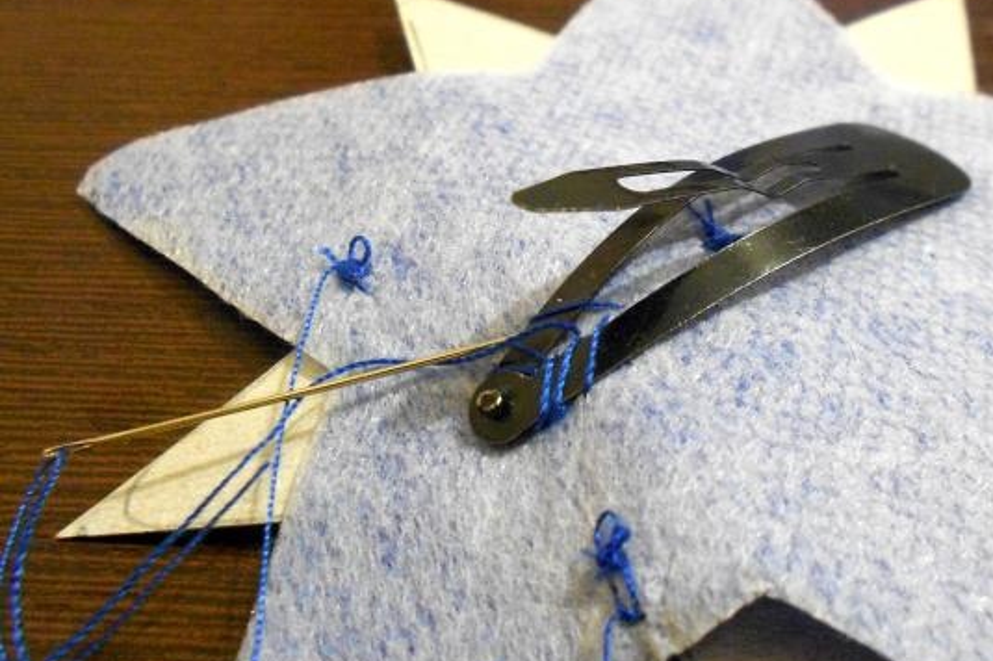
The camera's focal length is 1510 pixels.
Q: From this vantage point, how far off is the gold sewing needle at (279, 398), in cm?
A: 10.9 cm.
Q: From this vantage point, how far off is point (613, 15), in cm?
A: 14.5 cm.
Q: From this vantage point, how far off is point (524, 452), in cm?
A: 10.9 cm.
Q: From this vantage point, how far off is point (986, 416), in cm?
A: 11.0 cm.
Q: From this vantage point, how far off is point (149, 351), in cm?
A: 12.8 cm.
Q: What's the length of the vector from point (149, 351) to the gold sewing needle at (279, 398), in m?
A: 0.025 m.
